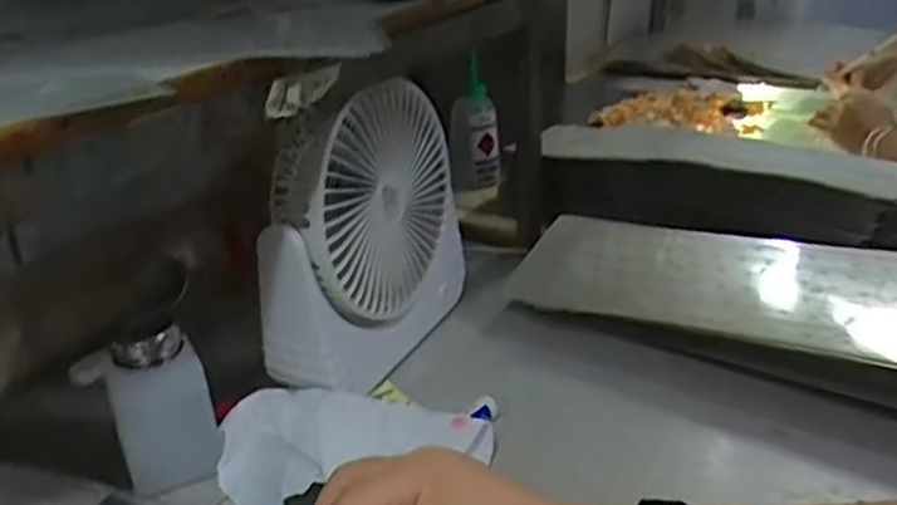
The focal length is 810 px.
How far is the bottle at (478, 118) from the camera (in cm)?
87.6
